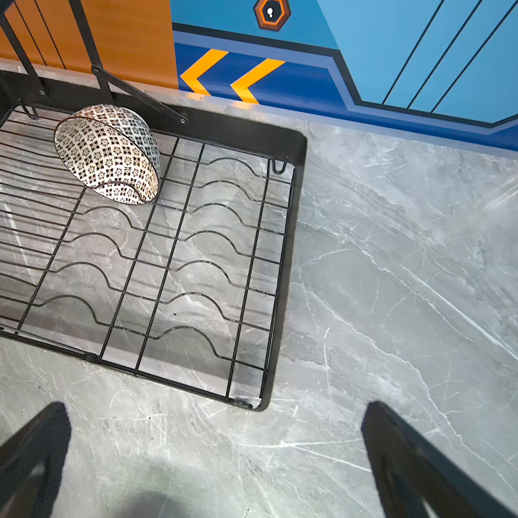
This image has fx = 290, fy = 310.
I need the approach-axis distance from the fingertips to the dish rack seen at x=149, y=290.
~0.214 m
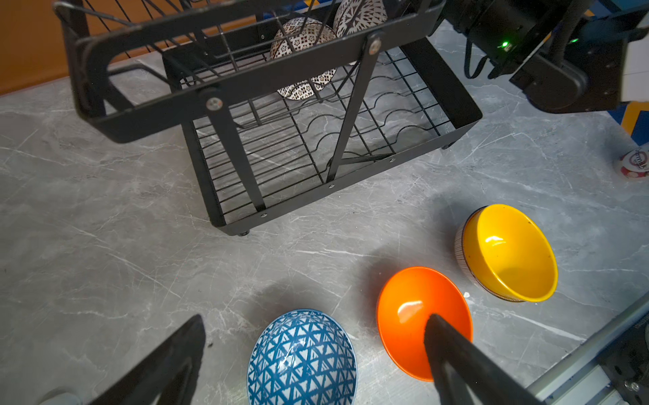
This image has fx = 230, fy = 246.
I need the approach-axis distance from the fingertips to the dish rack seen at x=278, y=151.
~0.307 m
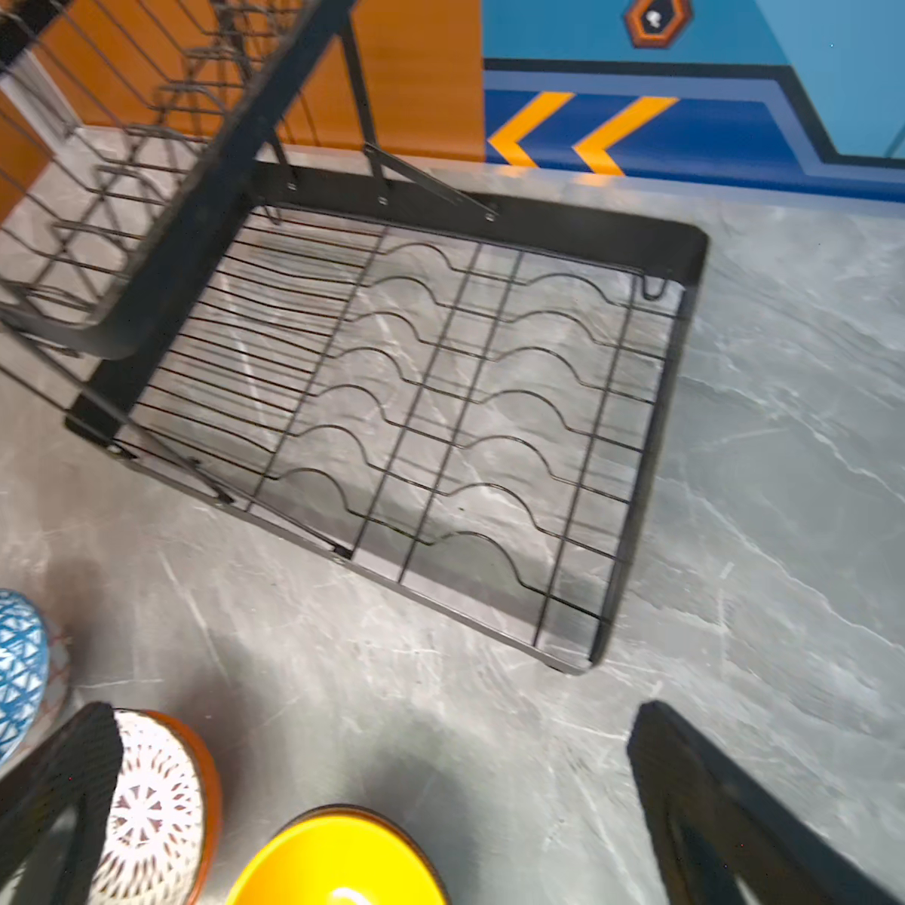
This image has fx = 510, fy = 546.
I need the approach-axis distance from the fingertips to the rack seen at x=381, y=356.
~0.354 m
